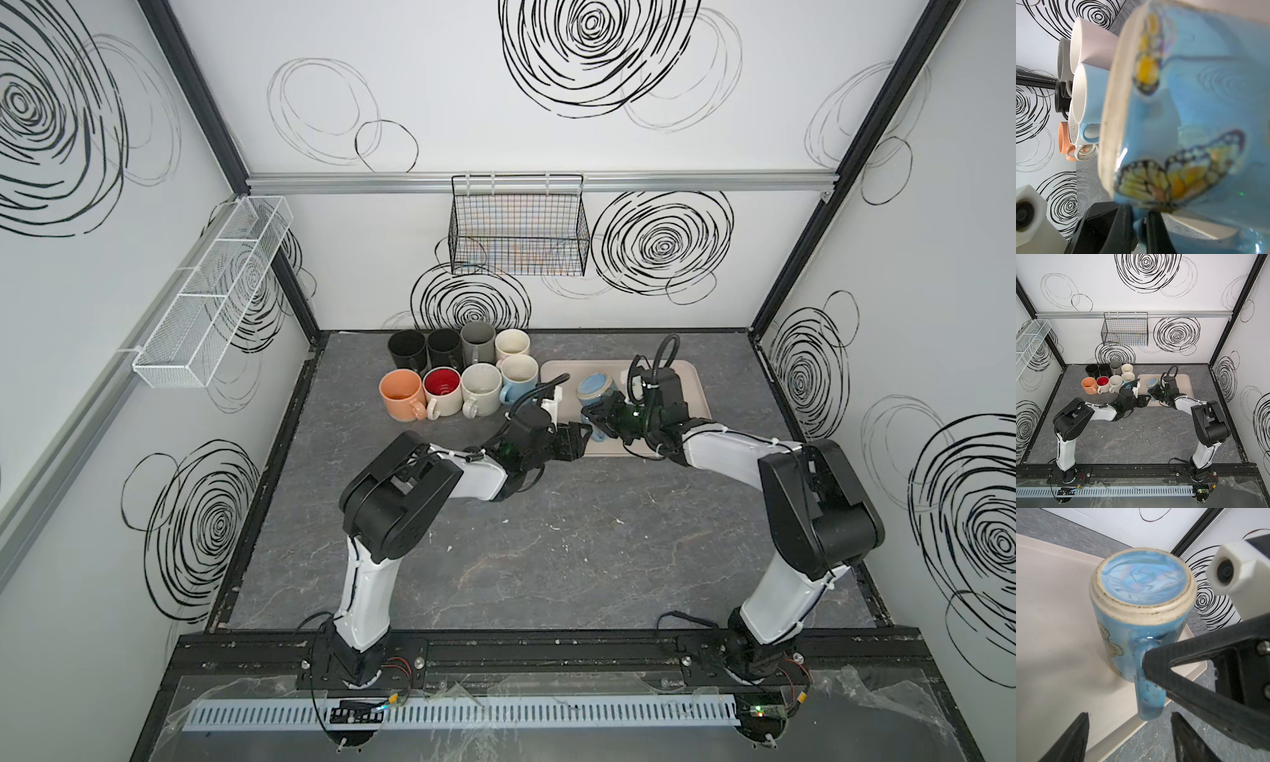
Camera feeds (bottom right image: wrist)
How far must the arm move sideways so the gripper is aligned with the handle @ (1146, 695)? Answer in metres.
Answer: right 0.011
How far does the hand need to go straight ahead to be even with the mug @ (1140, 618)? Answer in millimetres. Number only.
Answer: 22
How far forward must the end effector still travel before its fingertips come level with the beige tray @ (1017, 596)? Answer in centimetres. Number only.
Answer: 10.4
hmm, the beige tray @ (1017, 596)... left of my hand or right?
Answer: left
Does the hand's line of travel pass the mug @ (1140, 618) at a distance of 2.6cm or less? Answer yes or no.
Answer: no
